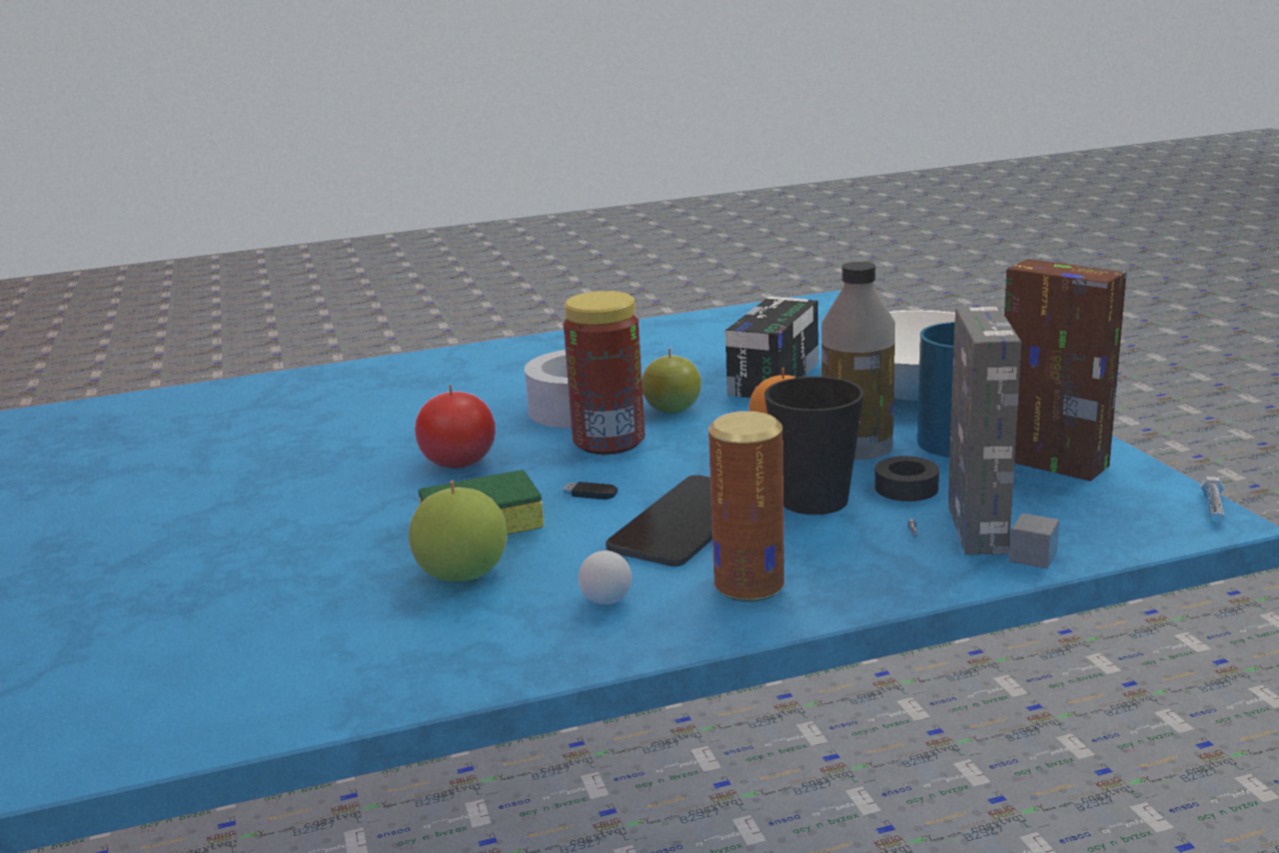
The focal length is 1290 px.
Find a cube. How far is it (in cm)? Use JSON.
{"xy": [1034, 540], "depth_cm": 97.2}
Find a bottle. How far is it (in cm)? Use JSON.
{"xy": [863, 355], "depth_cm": 114.8}
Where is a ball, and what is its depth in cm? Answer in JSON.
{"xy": [605, 577], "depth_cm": 93.9}
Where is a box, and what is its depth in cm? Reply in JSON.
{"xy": [771, 344], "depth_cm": 131.6}
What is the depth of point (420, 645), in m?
0.921
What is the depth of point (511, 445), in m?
1.263
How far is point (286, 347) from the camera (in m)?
3.979
